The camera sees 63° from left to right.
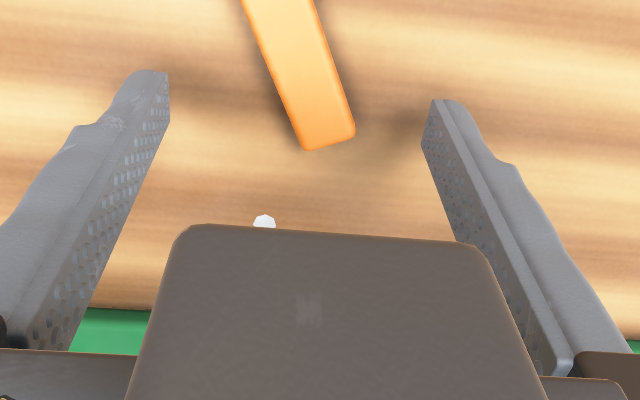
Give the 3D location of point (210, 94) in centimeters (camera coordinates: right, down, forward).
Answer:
(-3.7, -3.6, 17.9)

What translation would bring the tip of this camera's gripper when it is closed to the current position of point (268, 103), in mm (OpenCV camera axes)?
(-12, -5, 15)

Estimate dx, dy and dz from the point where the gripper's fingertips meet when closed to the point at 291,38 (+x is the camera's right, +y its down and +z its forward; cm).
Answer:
(-0.2, -2.0, -0.8)

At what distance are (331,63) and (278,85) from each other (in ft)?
0.060

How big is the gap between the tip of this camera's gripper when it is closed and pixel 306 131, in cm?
1.2

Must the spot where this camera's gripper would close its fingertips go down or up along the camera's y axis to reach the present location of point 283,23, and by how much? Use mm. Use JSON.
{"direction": "up", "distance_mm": 24}

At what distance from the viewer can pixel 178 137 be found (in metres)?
0.188

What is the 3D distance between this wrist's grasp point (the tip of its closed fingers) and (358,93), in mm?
25

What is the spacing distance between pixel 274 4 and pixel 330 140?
1.90 inches

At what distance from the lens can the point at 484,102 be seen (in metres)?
0.183

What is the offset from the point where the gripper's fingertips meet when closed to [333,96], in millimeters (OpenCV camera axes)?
(11, -5, 3)

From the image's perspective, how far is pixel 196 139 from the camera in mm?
189

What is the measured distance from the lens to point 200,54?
17.1 cm

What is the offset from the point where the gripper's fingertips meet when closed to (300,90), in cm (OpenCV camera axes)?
(0.0, -0.7, 0.2)

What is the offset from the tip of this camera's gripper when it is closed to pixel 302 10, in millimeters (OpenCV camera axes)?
(1, -27, -13)

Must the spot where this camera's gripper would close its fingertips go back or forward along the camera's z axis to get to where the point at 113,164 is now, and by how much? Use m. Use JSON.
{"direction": "back", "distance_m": 0.052}

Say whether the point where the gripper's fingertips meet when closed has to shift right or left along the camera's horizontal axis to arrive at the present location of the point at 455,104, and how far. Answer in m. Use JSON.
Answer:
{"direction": "right", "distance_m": 0.048}

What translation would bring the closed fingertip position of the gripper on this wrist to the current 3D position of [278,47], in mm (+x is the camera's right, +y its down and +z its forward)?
(-6, -18, -6)

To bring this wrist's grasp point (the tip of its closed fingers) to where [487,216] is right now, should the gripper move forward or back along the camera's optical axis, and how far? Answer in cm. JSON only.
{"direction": "back", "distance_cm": 5.1}

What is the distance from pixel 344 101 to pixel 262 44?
32mm
